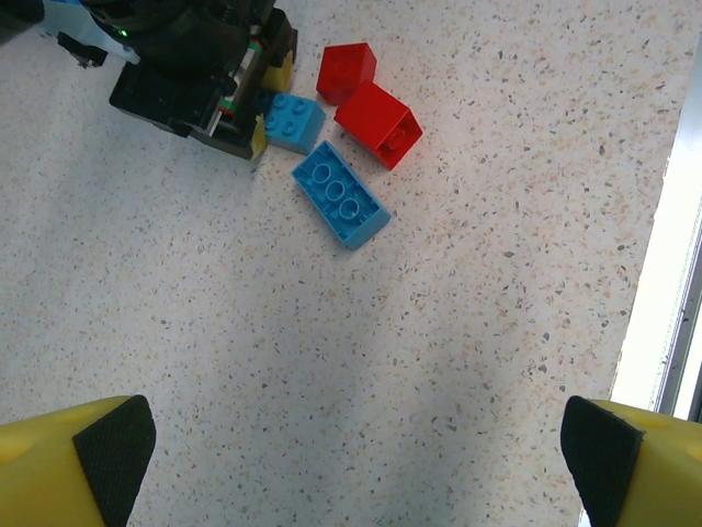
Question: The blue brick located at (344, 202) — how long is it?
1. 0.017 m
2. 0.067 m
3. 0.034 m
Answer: 2.

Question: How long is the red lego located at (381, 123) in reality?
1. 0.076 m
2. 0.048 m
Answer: 2.

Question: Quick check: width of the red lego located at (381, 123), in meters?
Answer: 0.032 m

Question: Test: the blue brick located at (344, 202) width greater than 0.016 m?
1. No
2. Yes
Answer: 2.

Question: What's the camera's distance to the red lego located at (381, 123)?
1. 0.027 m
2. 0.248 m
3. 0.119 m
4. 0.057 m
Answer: 2.

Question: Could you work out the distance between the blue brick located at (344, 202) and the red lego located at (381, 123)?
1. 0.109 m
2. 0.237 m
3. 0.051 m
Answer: 3.

